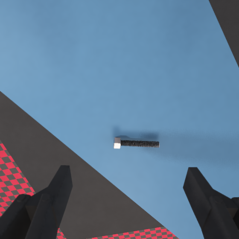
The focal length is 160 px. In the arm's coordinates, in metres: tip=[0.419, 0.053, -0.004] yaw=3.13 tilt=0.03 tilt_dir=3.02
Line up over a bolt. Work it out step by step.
Bolt: at (134, 143)
Going straight down, the gripper lands at: (123, 133)
Error right in the picture ~ 0.012 m
Error up in the picture ~ -0.008 m
Picture right, in the arm's axes = (cos(yaw), sin(yaw)) = (cos(3.13), sin(3.13)) = (-1.000, 0.012)
Picture up, in the arm's axes = (-sin(yaw), cos(yaw)) = (-0.012, -1.000)
Move = error right * picture right + error up * picture up = 0.012 * (-1.000, 0.012) + (-0.008) * (-0.012, -1.000) = (-0.012, 0.008) m
New position = tip + move = (0.419, 0.053) + (-0.012, 0.008) = (0.407, 0.061) m
Length of the move = sqrt((-0.012)**2 + 0.008**2) = 0.014 m
Lined up before the move (within 0.02 m)? 0.014 < 0.02, so yes
